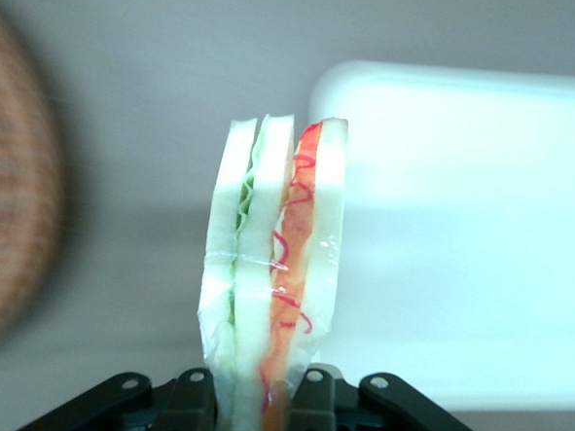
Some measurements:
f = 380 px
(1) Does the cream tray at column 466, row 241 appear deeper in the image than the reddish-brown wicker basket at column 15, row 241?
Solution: yes
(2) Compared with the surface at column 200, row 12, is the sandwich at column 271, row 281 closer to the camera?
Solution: yes
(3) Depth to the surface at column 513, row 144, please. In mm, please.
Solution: 277 mm
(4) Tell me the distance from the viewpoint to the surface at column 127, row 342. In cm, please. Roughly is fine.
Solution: 29 cm
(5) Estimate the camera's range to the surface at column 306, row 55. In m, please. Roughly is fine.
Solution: 0.26 m
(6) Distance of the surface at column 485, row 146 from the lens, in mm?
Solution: 276 mm
